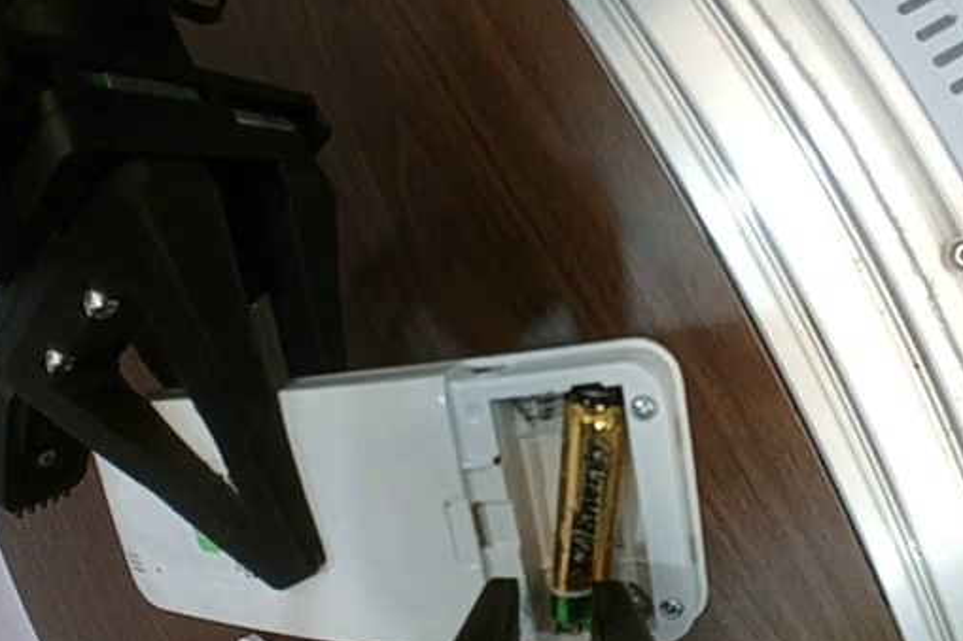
For the fingertips to be even with the gold battery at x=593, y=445, the arm must advance 0.014 meters.
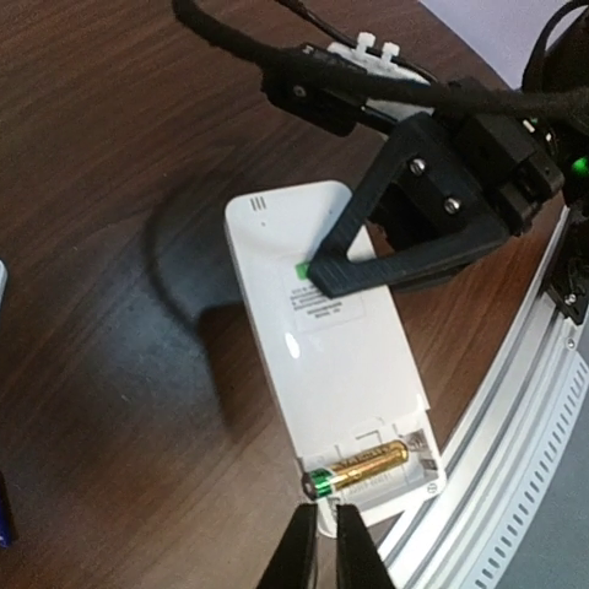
For the fingertips to be even with the gold battery, the arm must advance 0.034 meters.
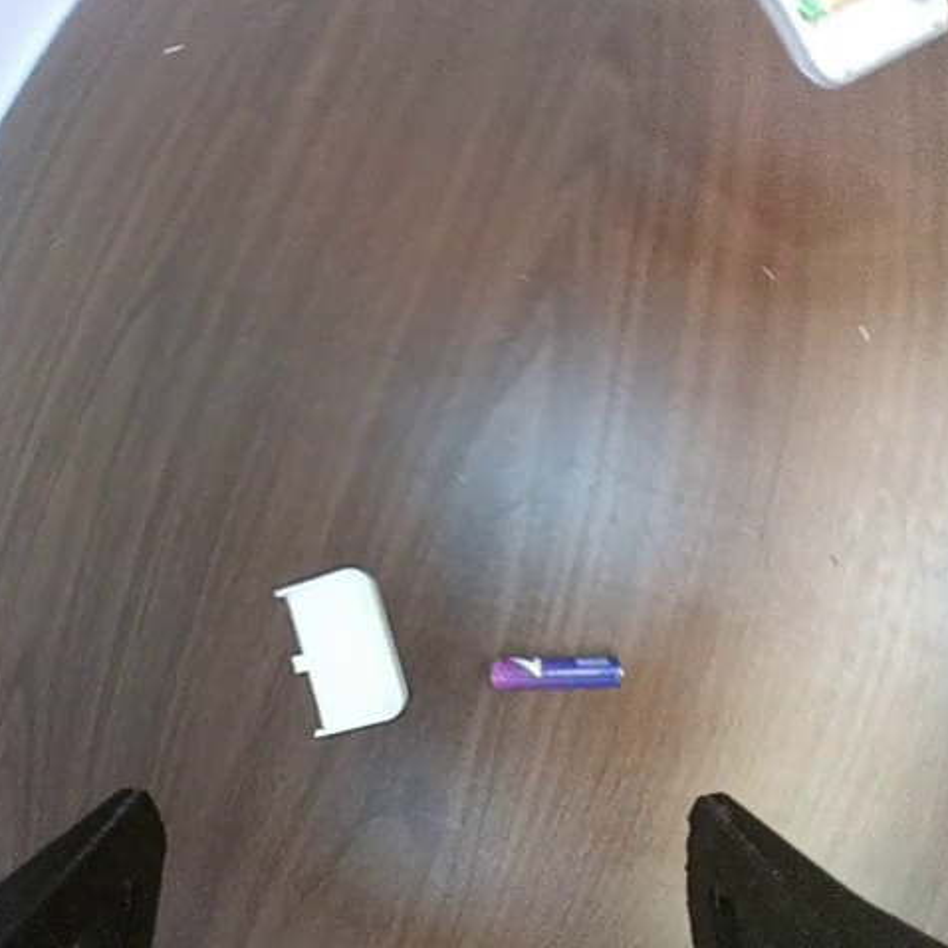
For the fingertips to be even with the small white battery cover at x=348, y=659, the arm must advance 0.125 meters.
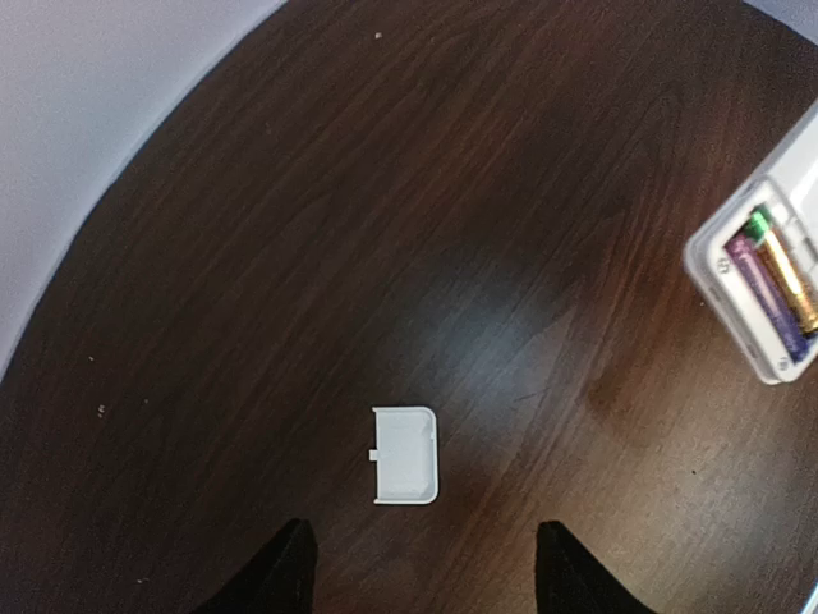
For the fingertips to be even with the small white cover at x=404, y=457, the arm must advance 0.122 meters.
